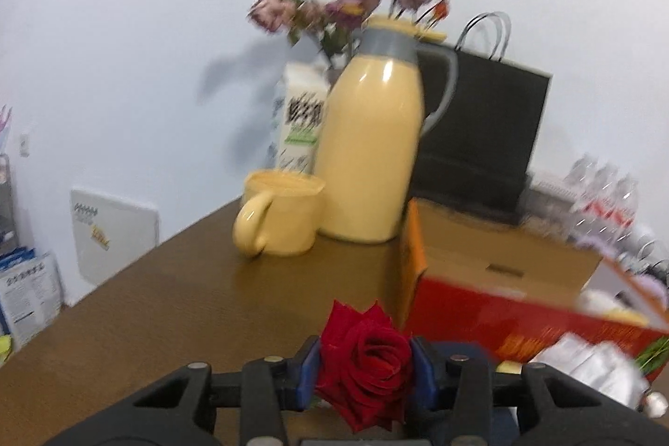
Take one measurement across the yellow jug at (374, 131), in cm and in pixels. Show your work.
True size: about 13.1 cm
Edges: (325, 111), (416, 148)
Size in the image = sqrt((416 - 325)^2 + (148 - 111)^2) = 98 px
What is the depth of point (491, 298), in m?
0.255
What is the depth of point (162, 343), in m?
0.224
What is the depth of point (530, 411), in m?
0.076
